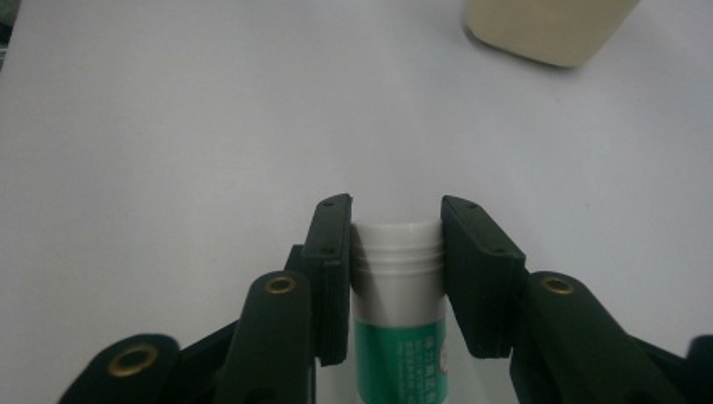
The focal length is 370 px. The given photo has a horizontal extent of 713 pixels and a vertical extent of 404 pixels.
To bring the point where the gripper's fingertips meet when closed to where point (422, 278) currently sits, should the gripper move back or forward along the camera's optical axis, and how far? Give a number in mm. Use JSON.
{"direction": "back", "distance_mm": 33}

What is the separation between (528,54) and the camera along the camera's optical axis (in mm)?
210

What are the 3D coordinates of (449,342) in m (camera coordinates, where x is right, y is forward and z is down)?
(0.034, 0.134, 0.052)

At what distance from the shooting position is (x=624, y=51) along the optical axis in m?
0.23

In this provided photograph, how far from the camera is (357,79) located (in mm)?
198

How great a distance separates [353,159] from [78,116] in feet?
0.43

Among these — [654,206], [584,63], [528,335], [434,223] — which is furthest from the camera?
[584,63]

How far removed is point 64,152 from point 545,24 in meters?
0.24

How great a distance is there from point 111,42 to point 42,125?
5.9 cm

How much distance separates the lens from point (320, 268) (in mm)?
67

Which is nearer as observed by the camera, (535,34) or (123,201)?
(123,201)

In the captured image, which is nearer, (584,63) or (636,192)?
(636,192)

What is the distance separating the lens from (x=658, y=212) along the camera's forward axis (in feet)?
0.58

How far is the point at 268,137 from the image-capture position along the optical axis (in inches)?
6.89

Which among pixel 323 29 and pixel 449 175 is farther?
pixel 323 29

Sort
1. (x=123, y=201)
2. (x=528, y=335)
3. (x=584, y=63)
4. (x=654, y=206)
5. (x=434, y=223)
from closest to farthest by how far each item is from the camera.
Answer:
(x=528, y=335)
(x=434, y=223)
(x=123, y=201)
(x=654, y=206)
(x=584, y=63)

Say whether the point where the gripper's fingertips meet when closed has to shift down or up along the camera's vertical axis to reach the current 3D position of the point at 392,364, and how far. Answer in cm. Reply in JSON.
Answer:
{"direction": "down", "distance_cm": 3.0}

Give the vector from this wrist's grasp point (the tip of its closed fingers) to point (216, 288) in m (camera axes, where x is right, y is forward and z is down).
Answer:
(-0.063, 0.028, 0.027)

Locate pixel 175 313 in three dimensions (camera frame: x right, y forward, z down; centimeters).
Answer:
(-6.7, 13.4, 4.1)

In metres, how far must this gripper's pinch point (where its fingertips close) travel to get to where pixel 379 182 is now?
0.06

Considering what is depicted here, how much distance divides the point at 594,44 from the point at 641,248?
110mm

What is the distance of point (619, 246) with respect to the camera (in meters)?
0.17

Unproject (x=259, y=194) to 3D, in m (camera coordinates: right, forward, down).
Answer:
(-0.042, 0.160, -0.003)

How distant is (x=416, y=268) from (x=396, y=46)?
171mm

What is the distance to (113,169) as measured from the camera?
159mm

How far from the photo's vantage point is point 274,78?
19.3 centimetres

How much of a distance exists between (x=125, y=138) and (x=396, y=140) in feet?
0.42
